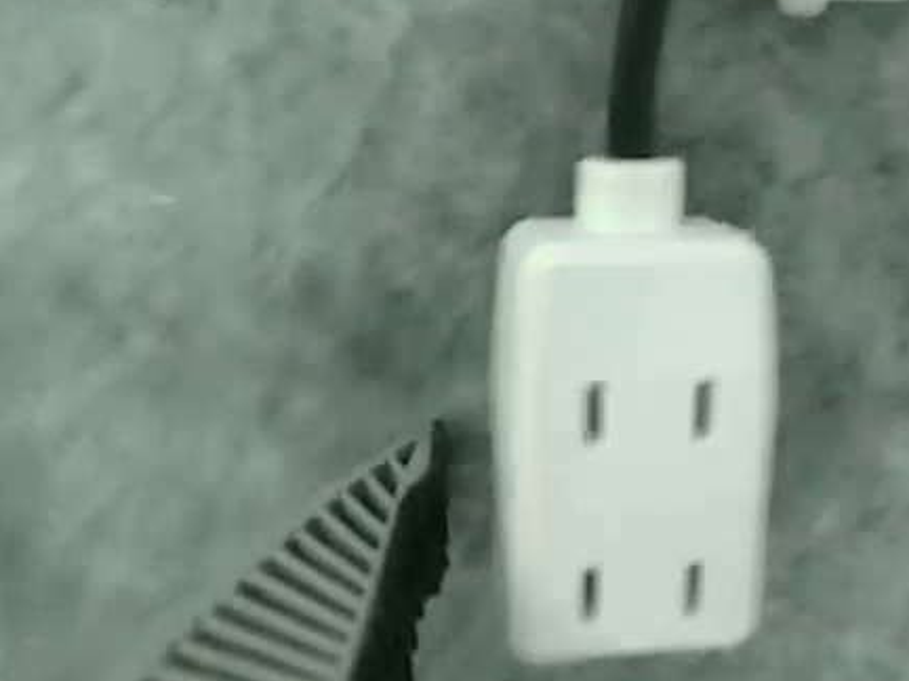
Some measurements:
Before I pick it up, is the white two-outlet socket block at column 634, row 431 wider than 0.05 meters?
no
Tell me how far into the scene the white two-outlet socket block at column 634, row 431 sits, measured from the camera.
approximately 10.3 centimeters
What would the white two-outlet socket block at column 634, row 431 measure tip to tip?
approximately 5.6 centimeters
